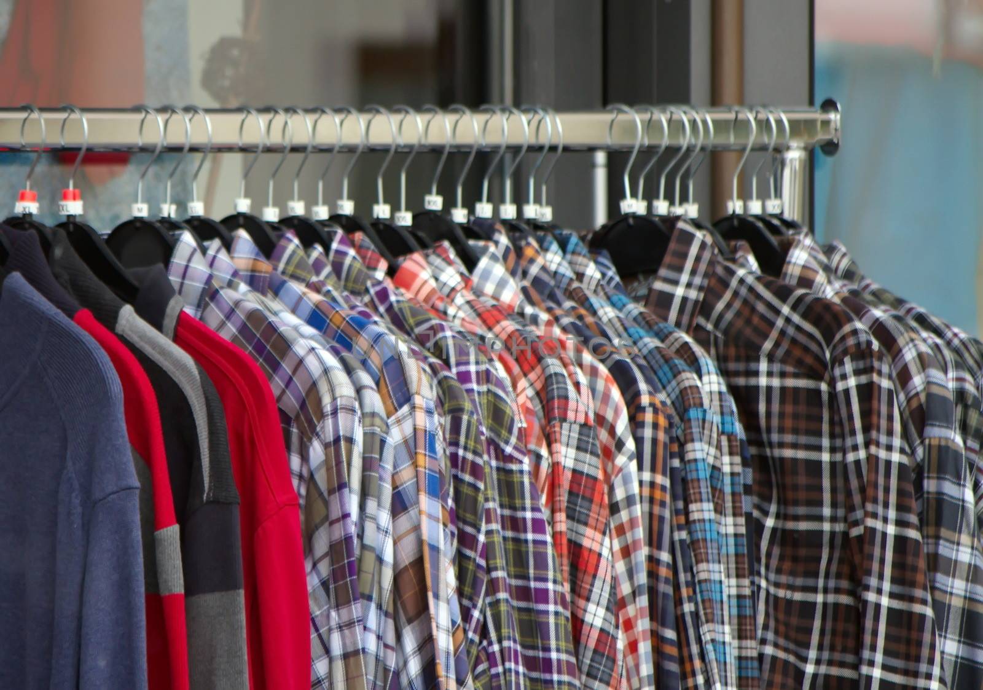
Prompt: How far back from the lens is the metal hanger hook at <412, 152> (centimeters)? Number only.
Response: 140.1

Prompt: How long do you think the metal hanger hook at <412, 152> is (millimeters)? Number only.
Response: 86

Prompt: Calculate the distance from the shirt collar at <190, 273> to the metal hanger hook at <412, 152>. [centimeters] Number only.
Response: 23.6

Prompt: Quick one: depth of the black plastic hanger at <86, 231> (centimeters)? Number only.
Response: 128.9

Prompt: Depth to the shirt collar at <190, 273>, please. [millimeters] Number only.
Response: 1268

